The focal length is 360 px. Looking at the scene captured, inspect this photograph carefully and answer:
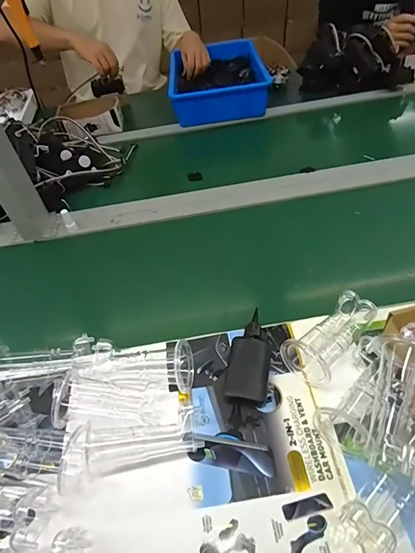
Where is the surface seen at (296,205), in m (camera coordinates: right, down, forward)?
(0.216, -0.173, 0.880)

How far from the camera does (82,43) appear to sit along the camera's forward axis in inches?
42.52

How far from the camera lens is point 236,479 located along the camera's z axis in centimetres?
41.4

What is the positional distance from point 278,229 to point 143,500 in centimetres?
67.5

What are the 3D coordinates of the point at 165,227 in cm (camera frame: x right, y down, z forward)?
(-10.1, -11.8, 87.9)

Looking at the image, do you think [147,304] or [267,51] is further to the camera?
[267,51]

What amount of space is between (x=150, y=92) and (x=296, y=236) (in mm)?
972

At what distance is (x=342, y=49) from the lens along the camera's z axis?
1.01 m

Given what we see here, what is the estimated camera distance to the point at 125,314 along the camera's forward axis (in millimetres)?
945

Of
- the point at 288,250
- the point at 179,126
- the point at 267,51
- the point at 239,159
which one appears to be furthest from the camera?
the point at 267,51

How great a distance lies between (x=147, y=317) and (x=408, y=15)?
1.14 metres

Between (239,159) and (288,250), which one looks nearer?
(288,250)

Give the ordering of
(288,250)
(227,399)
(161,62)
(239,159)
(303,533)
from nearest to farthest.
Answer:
(303,533) < (227,399) < (288,250) < (239,159) < (161,62)

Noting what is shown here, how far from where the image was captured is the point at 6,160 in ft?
2.32

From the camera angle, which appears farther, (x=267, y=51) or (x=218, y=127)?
(x=267, y=51)

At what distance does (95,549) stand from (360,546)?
0.27 m

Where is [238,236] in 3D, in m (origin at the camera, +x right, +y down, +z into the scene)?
(0.078, -0.102, 0.922)

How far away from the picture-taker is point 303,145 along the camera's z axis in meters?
1.16

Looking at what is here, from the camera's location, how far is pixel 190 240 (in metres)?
0.91

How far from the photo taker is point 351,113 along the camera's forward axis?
1.07 m

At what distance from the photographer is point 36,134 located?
0.97m

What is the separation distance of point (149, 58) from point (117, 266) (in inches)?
35.95

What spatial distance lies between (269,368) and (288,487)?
14.4cm
